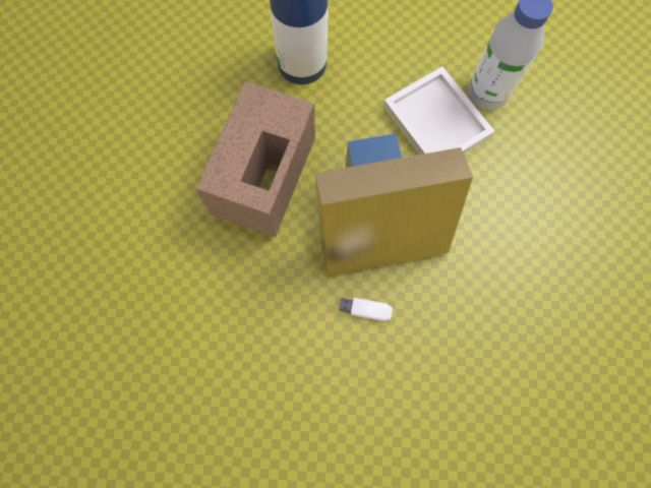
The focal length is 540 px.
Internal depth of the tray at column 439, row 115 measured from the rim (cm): 1
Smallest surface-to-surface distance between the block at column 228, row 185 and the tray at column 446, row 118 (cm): 8
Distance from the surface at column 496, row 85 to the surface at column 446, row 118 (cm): 6
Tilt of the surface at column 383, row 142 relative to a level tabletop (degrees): 0
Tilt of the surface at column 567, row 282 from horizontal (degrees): 0
